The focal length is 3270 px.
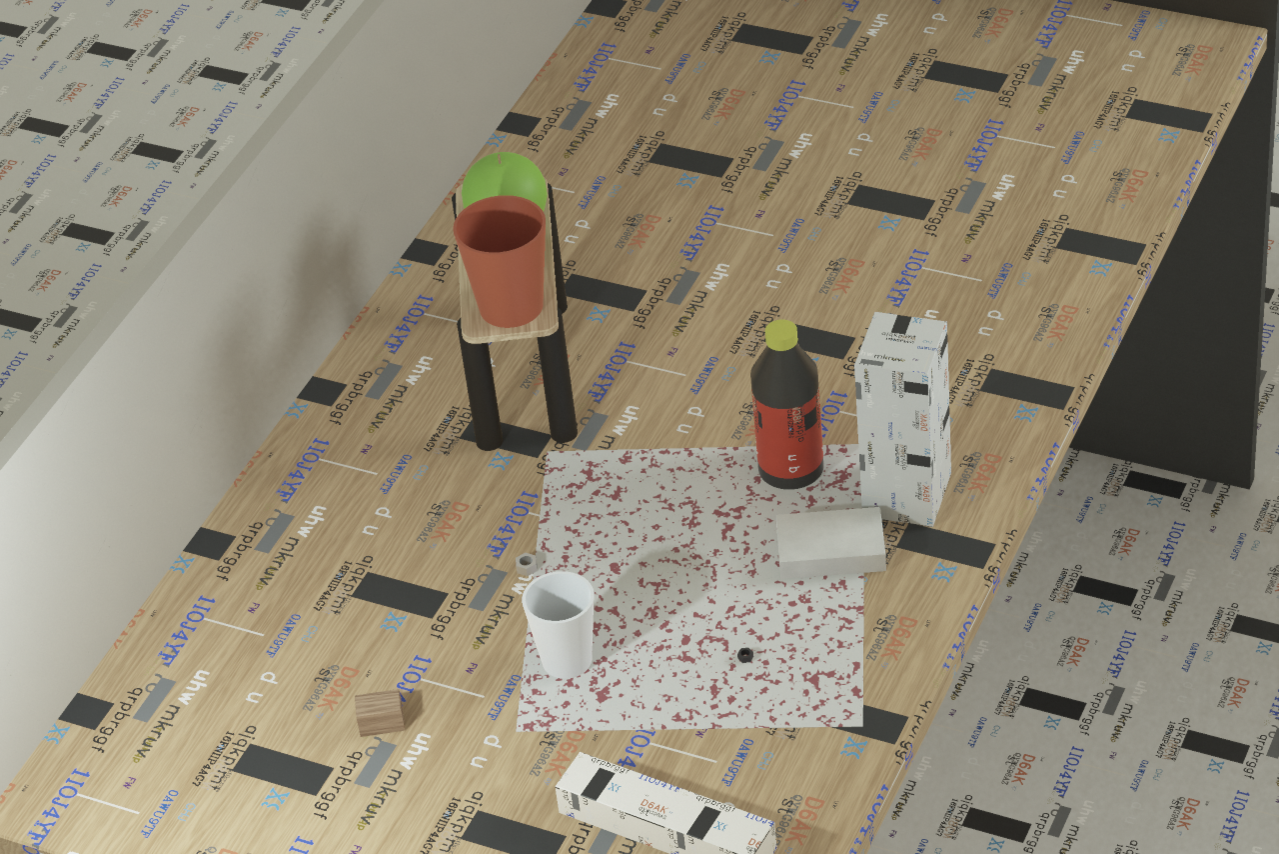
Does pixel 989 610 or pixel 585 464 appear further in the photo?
pixel 989 610

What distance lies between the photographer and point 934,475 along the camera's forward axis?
3.09 meters

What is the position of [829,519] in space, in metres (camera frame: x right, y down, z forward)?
(0.180, 0.088, 3.103)

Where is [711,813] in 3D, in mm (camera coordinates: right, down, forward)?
(63, 334, 2832)

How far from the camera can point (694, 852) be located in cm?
283.0

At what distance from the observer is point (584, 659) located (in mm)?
3004

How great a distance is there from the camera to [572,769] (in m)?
2.88

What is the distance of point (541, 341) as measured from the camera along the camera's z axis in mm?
3163

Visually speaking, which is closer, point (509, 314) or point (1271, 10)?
point (509, 314)

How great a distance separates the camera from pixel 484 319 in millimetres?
3153

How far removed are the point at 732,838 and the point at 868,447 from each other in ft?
1.46

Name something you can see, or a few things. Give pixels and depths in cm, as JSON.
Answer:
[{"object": "block", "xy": [379, 712], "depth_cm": 296.4}]

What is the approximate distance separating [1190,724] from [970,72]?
32.34 inches

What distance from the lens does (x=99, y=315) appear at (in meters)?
4.57

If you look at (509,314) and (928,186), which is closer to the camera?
(509,314)

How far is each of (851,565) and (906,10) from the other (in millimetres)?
901

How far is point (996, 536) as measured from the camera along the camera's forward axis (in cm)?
310.2

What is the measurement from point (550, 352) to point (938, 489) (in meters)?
0.40
